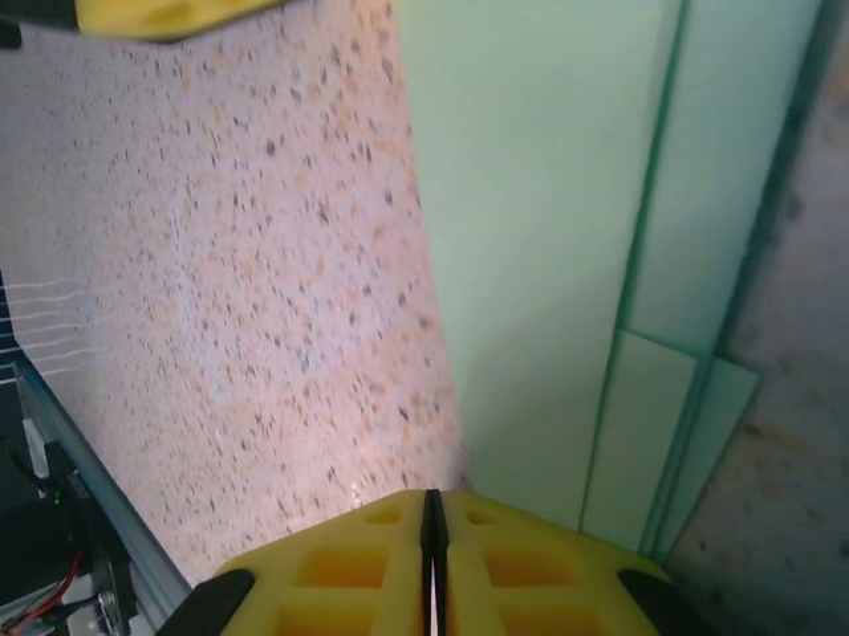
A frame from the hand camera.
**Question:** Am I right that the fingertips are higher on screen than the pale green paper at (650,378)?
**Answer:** No.

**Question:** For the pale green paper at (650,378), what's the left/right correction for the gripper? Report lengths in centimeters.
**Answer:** Approximately 2.7 cm right.

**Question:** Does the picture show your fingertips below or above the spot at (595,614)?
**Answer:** The fingertips appear above the spot at (595,614) in the picture.

